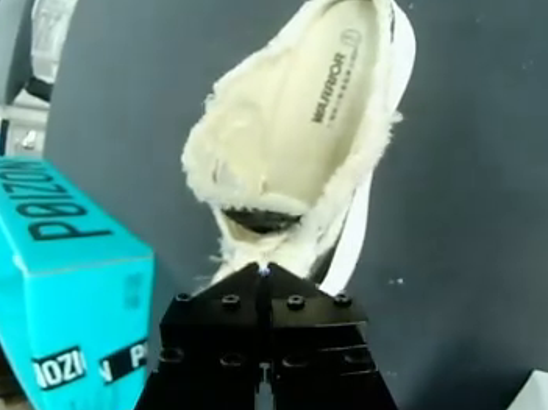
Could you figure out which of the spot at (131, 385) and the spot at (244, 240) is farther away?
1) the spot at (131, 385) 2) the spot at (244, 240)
1
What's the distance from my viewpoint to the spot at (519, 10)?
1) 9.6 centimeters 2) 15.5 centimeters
2
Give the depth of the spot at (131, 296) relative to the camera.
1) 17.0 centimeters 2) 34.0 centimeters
2
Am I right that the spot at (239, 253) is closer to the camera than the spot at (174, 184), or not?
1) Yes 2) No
1
